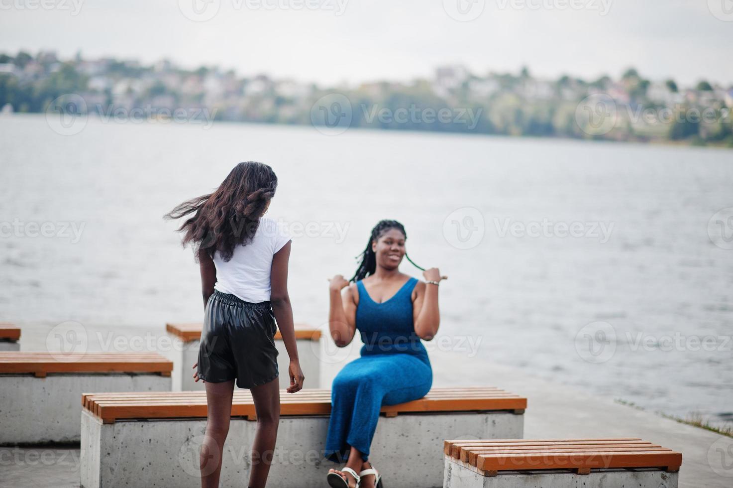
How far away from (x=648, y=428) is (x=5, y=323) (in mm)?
5853

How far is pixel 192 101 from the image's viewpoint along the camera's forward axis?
73.6 m

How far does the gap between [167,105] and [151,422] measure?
70.1 metres

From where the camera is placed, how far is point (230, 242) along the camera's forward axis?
4684 millimetres

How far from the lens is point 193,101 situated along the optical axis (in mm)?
73500

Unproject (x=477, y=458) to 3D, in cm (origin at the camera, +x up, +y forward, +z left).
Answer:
(-112, 476, -58)

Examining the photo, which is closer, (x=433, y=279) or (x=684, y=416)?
(x=433, y=279)

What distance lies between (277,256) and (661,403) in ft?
33.5

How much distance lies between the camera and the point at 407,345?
20.5 ft

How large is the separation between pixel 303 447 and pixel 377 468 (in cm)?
52

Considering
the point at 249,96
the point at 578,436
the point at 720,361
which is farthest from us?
the point at 249,96

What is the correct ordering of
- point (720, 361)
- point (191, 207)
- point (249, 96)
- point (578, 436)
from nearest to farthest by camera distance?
point (191, 207)
point (578, 436)
point (720, 361)
point (249, 96)

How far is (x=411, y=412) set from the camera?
6027 millimetres

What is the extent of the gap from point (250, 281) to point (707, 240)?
55728 mm

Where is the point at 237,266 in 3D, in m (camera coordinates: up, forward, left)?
(-0.12, 4.73, 0.67)

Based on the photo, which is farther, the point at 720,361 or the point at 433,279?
the point at 720,361

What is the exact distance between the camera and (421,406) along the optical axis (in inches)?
238

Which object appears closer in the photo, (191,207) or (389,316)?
(191,207)

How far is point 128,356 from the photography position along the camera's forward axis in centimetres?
716

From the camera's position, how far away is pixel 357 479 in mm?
5473

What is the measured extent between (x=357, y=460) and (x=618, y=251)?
44.9 meters

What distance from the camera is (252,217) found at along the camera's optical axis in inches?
185

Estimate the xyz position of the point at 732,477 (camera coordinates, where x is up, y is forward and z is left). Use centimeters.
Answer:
(-168, 651, -263)
